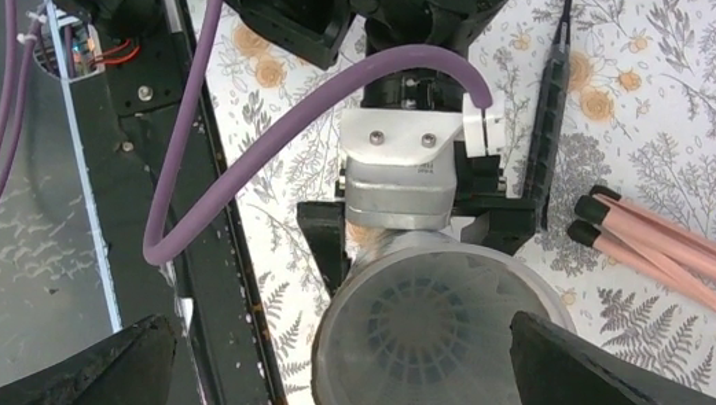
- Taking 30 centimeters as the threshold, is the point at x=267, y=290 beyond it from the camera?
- Yes
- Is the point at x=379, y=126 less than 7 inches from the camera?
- No
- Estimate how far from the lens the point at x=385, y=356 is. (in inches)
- 6.1 inches
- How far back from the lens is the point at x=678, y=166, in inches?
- 21.7 inches
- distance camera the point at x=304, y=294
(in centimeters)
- 54.4 centimeters
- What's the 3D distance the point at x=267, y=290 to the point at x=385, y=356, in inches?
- 15.9 inches
